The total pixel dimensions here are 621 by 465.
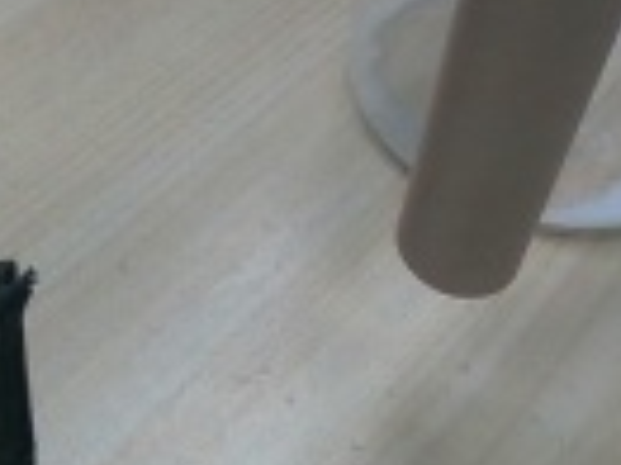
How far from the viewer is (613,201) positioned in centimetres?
17.7

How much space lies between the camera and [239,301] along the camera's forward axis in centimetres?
16.8

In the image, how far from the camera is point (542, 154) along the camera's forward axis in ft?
0.414

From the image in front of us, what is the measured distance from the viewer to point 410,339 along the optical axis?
167mm

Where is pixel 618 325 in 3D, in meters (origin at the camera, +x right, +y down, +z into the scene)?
(0.052, 0.016, 0.172)

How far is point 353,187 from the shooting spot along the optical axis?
0.186 metres

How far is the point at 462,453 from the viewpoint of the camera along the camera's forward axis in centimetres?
15.5

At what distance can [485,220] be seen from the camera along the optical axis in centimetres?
13.4

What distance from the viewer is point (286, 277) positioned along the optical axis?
172 mm

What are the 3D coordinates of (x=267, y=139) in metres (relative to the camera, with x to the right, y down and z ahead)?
(-0.008, -0.017, 0.191)

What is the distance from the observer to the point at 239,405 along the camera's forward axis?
15.6 cm

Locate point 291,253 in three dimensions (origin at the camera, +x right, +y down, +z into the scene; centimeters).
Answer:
(-0.3, 0.4, 17.5)
